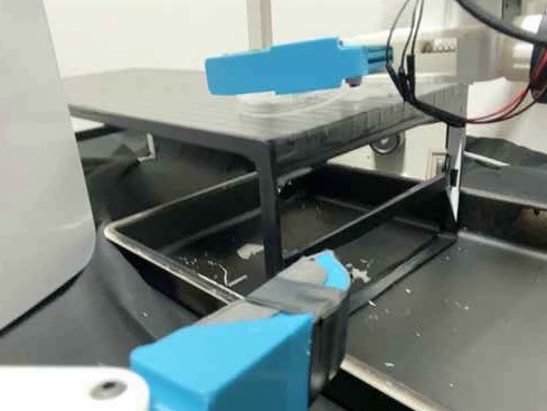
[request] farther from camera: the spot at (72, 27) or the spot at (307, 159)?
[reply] The spot at (72, 27).
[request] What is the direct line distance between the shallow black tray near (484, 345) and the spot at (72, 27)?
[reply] 96.4 centimetres.
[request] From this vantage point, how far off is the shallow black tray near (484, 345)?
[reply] 33.4 centimetres.
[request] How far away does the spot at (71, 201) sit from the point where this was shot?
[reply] 42.3 centimetres.
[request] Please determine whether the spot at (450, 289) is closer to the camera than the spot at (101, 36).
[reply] Yes.
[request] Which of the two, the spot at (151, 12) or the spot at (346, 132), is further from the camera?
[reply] The spot at (151, 12).
